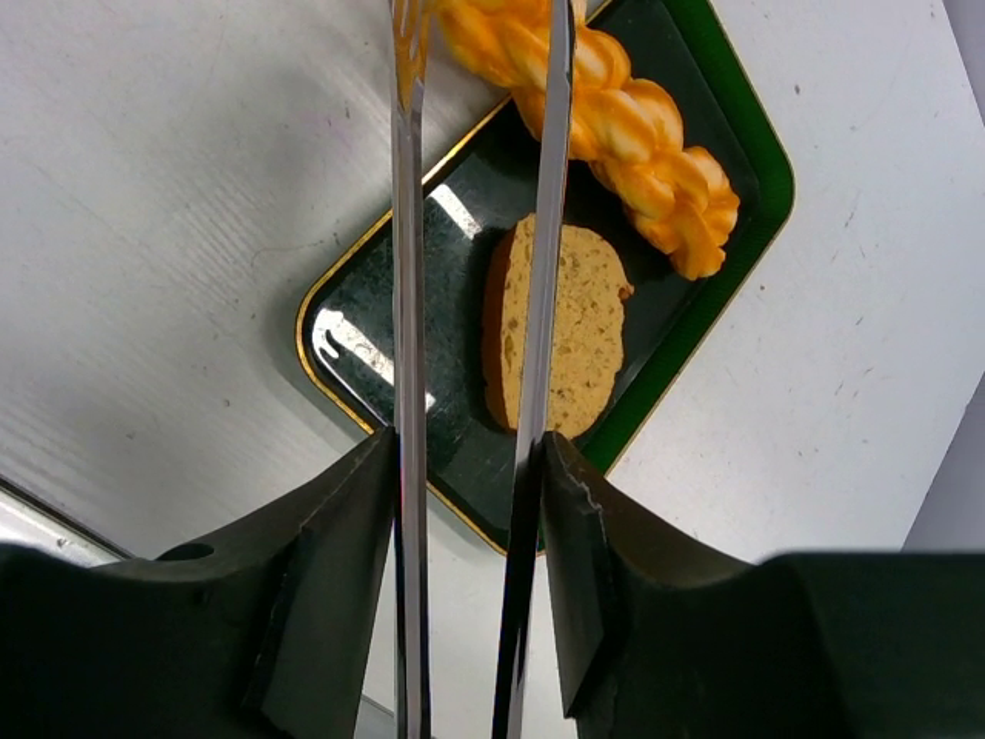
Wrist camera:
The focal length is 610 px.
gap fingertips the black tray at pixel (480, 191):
19.0 cm
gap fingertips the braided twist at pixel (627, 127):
21.4 cm
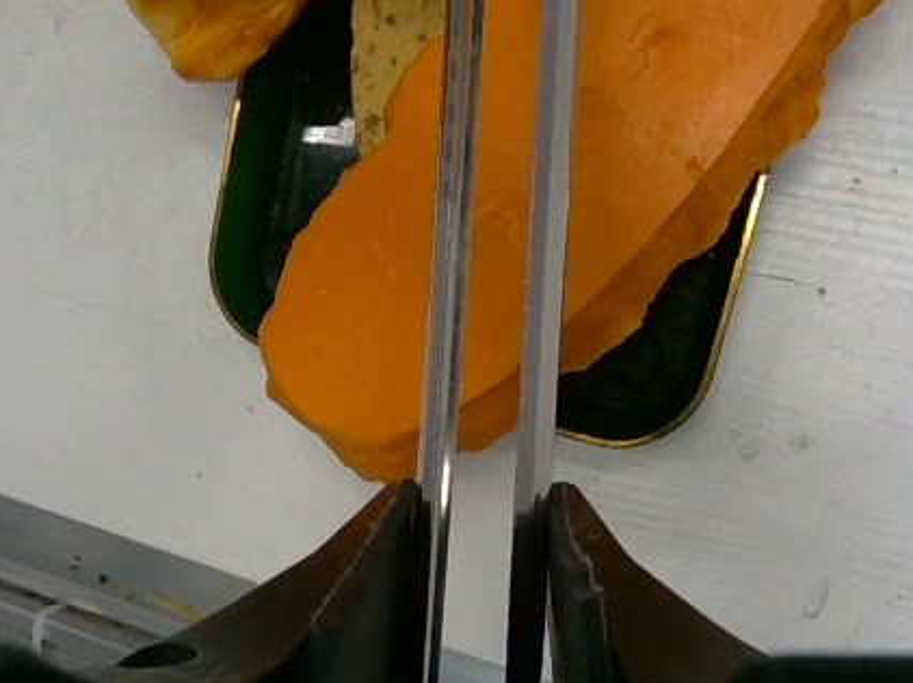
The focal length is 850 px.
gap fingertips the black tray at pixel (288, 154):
21.2 cm
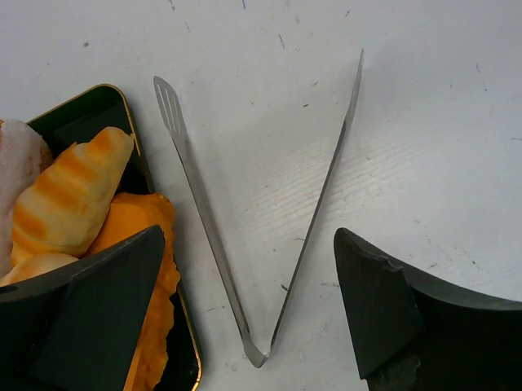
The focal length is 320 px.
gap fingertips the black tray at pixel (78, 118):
30.3 cm
